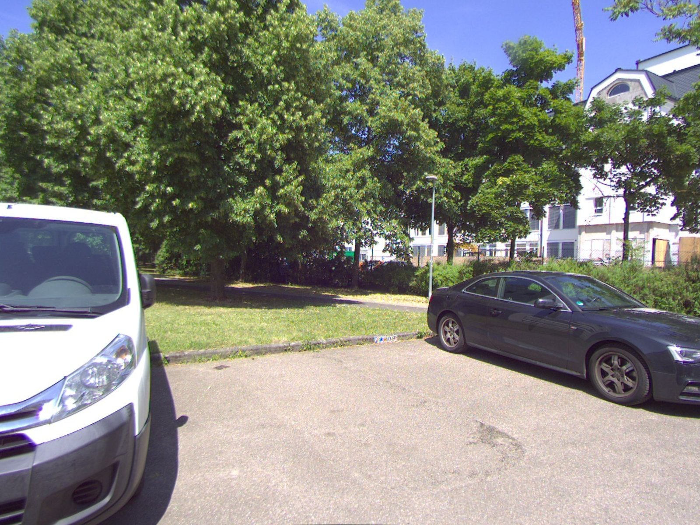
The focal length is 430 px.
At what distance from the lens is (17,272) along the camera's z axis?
12.2ft

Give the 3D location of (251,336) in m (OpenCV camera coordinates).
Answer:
(-1.66, 1.19, 7.19)

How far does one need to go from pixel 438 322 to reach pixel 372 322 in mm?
2194

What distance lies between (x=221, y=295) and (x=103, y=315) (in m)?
11.5

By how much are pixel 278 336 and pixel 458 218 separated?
1552 centimetres

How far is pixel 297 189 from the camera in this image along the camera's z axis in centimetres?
1102

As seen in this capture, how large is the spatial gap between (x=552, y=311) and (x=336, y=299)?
9.85 meters

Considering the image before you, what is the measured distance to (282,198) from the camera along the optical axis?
37.0 feet

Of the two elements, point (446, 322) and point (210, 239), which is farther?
point (210, 239)

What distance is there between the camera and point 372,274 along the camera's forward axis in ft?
67.7

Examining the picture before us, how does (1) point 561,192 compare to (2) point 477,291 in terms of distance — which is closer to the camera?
(2) point 477,291

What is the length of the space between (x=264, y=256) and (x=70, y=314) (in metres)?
22.4

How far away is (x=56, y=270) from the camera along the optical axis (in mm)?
3677

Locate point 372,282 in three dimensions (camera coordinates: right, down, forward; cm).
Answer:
(108, 96, 2142)

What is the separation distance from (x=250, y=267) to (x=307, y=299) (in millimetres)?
13062

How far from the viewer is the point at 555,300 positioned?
218 inches

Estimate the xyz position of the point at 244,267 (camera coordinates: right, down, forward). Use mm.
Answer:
(-6556, 263, 26650)

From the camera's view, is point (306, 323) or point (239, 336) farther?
point (306, 323)

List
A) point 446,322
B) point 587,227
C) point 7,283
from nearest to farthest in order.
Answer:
point 7,283 → point 446,322 → point 587,227

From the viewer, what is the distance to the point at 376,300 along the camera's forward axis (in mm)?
14744

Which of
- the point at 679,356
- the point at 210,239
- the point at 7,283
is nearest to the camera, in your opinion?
the point at 7,283

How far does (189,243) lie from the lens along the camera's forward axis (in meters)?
11.8

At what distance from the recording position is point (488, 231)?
15.9 m
